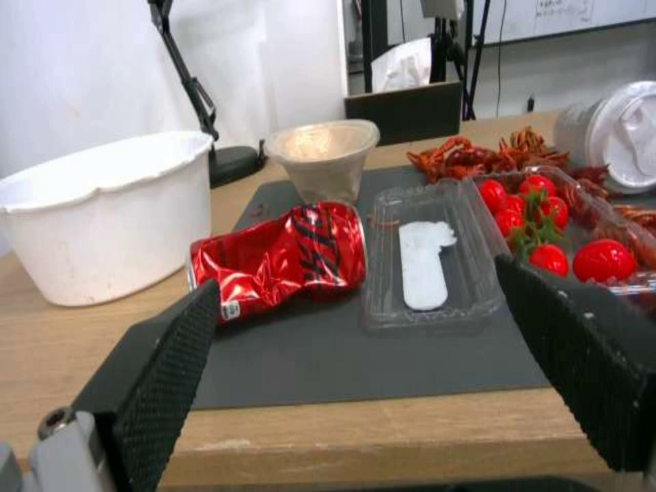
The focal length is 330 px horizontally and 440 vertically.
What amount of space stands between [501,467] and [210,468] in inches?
6.28

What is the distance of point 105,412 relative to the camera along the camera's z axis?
0.218 feet

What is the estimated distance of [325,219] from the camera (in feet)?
0.893

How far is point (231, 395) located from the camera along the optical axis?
0.717ft

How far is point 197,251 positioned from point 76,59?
0.754 meters

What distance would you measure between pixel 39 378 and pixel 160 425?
0.863 feet

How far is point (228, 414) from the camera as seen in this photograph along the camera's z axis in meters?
0.208

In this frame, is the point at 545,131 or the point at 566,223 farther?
the point at 545,131

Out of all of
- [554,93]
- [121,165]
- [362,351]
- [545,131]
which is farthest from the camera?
[554,93]

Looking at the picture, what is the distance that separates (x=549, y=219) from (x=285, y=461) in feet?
0.873

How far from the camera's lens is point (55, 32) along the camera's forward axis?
0.736m

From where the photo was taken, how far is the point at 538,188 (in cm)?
32.3

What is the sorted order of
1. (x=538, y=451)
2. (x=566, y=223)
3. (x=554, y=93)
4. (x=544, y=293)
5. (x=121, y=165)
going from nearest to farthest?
1. (x=544, y=293)
2. (x=538, y=451)
3. (x=566, y=223)
4. (x=121, y=165)
5. (x=554, y=93)

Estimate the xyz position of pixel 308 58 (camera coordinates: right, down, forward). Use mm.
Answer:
(-38, -295, 691)

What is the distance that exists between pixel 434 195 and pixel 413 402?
0.793 feet

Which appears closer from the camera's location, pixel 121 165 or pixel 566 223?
pixel 566 223

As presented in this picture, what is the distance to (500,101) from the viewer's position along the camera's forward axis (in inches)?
103.13

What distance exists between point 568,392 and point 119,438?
106 millimetres

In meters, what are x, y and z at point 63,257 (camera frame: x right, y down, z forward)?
(-0.241, 0.006, 0.304)

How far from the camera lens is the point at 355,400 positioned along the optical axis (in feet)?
0.666

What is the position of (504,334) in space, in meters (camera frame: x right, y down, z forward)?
(0.121, 0.044, 0.226)

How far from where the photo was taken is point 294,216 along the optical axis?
0.902 feet
